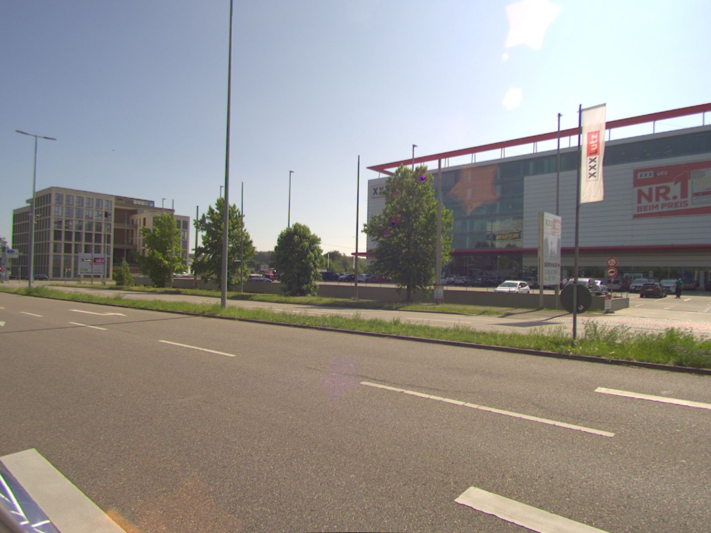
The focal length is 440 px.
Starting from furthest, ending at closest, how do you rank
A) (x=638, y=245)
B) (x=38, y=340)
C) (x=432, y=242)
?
(x=638, y=245) > (x=432, y=242) > (x=38, y=340)

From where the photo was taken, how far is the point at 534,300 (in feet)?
107

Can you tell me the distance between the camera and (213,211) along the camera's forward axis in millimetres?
50477

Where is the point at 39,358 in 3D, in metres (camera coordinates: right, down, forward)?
(-5.61, 1.59, 7.88)

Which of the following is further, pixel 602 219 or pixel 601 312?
pixel 602 219

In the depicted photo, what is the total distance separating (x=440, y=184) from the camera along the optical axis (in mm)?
29909

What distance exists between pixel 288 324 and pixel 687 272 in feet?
256

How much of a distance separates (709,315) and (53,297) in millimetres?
38541

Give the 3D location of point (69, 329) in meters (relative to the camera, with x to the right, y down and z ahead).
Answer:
(-8.05, 1.72, 12.48)

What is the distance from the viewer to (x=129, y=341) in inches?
395

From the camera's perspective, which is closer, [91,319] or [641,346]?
[641,346]

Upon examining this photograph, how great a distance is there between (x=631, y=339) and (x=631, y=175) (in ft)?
261

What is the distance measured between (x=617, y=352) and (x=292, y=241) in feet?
114

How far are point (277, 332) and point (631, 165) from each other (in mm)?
81326

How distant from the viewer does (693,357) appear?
6653 mm

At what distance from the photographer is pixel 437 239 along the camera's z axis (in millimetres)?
29886

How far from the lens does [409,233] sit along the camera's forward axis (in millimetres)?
32690

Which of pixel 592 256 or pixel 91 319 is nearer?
pixel 91 319

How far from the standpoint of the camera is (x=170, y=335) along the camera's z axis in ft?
35.8

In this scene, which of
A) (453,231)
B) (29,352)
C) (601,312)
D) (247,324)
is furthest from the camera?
(453,231)

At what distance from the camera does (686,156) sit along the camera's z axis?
69.4 meters

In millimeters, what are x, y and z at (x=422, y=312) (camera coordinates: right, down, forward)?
(3824, 2531, 25464)

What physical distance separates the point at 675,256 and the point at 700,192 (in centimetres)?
998
